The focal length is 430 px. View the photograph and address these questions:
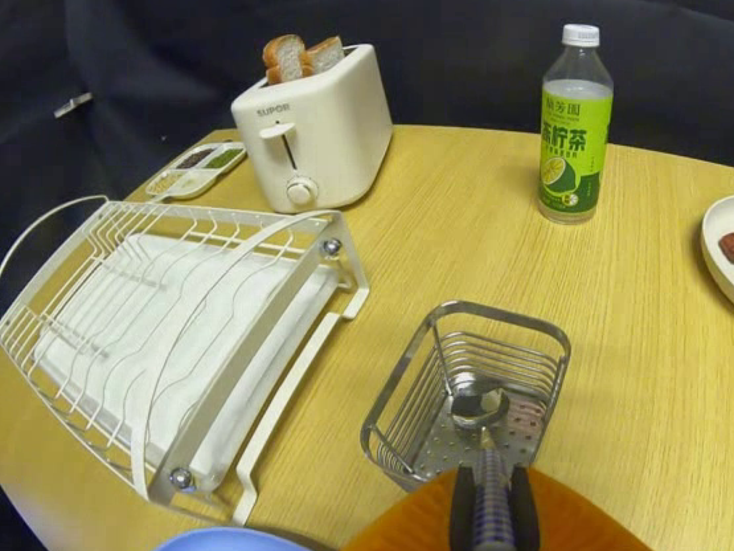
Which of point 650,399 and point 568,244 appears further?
point 568,244

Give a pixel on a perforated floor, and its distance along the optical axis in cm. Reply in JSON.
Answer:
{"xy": [455, 449], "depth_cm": 23.0}

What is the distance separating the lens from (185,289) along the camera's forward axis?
0.418 m

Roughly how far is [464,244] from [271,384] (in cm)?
21.5

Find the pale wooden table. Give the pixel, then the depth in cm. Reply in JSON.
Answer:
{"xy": [698, 415], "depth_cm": 20.1}

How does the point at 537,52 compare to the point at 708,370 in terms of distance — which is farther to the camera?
the point at 537,52

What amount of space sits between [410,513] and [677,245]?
0.356 meters

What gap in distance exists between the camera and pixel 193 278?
0.427m

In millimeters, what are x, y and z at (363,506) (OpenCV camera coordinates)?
(-12, 158, 230)

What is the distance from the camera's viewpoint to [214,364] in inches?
13.28

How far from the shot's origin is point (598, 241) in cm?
34.3

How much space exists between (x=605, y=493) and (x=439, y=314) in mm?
154

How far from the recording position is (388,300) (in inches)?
13.97

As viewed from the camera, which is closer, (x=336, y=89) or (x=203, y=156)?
(x=336, y=89)

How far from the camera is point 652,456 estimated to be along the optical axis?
7.66 inches

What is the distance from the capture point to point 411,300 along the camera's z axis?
347mm

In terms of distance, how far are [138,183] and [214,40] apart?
18.12 inches

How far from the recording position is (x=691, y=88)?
1.411ft

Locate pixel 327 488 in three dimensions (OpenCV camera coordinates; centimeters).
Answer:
(-3.5, 15.1, 24.6)
